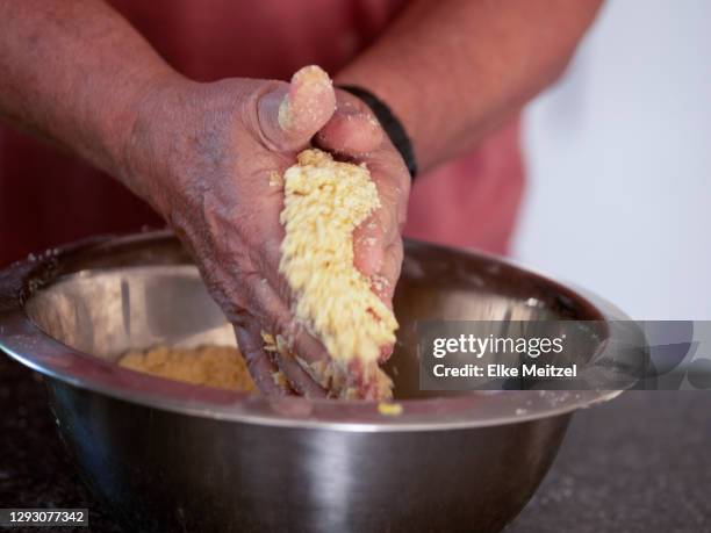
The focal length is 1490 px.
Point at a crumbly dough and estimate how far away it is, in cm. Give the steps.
Pixel: (332, 266)
Opposite edges: (311, 150), (351, 394)
Span in the image = √((351 − 311)² + (394 − 150)²) = 247 px
Real span ≈ 11.5 cm
Depth = focal length × real span / span in the image = 1490 × 11.5 / 247 = 69.4 cm
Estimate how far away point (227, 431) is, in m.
0.63
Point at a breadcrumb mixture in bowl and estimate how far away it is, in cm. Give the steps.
Pixel: (194, 366)
Opposite edges: (122, 357), (249, 373)
Span in the image = √((249 − 122)² + (373 − 357)²) = 128 px
Real span ≈ 7.0 cm
Depth = focal length × real span / span in the image = 1490 × 7.0 / 128 = 81.5 cm
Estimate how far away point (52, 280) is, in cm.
77.8
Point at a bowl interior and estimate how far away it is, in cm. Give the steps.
Pixel: (193, 318)
Opposite edges: (26, 304), (597, 309)
Span in the image = √((597 − 26)² + (309 − 304)²) = 571 px
Real span ≈ 31.9 cm
Depth = focal length × real span / span in the image = 1490 × 31.9 / 571 = 83.2 cm
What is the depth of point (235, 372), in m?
0.82
